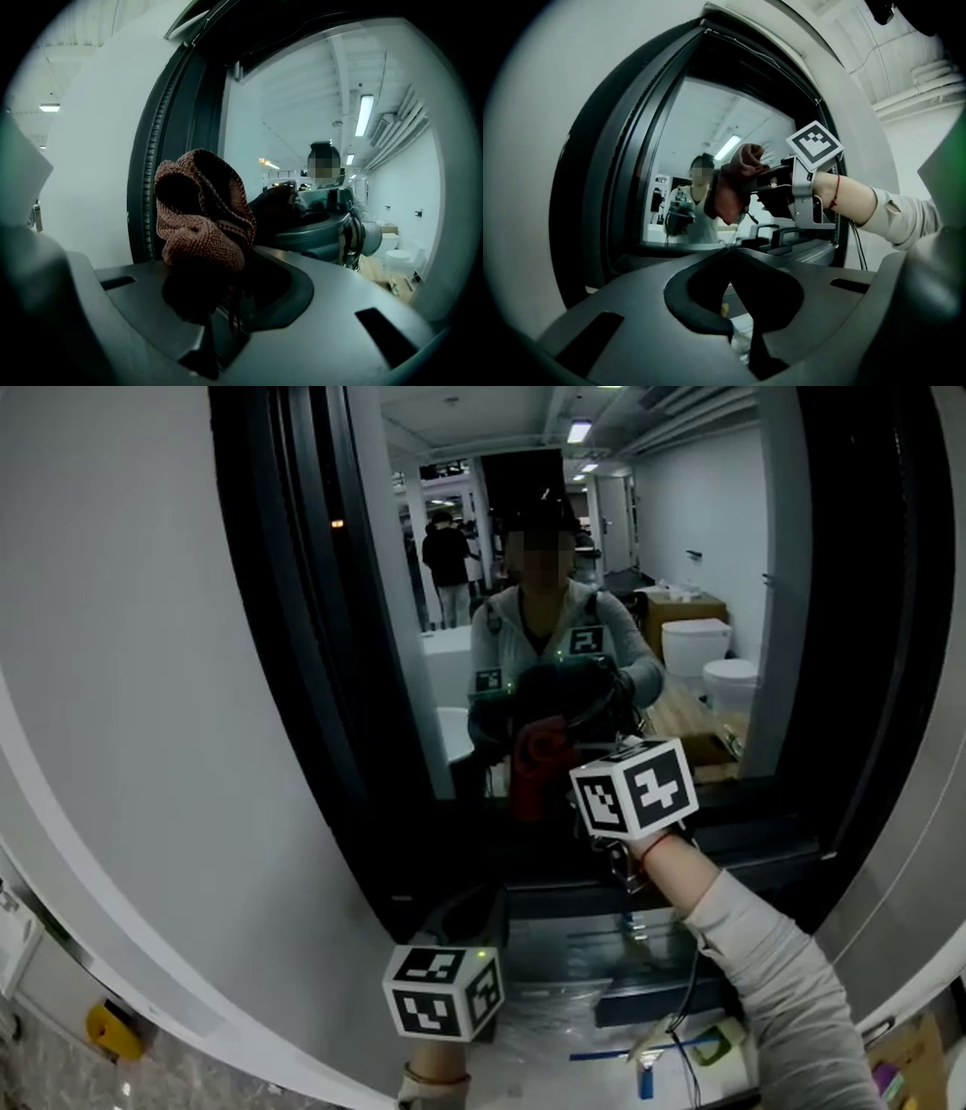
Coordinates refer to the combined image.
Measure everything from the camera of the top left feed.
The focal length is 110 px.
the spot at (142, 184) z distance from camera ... 19.4 cm
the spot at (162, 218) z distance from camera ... 6.8 cm
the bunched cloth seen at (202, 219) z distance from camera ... 6.4 cm
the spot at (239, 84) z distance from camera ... 40.3 cm
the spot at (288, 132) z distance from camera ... 255.6 cm
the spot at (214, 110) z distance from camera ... 30.6 cm
